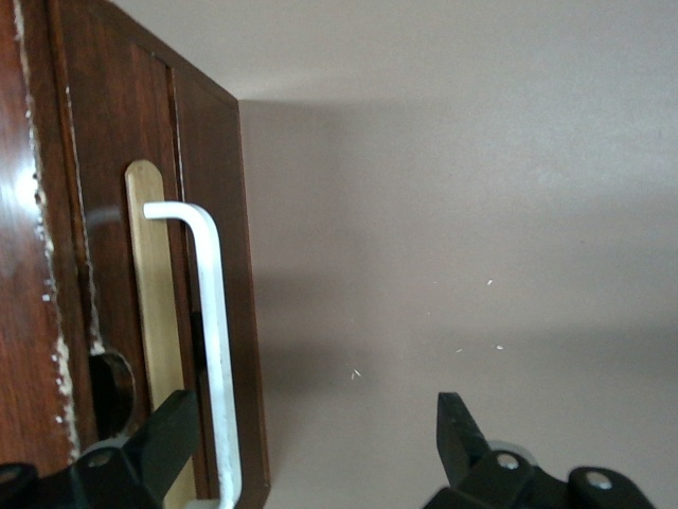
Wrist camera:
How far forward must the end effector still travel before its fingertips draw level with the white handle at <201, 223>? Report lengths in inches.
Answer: 1.2 inches
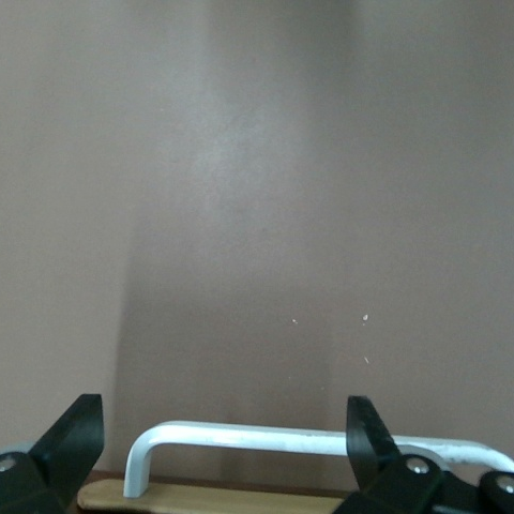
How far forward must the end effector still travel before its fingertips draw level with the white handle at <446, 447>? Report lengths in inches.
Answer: 0.4 inches
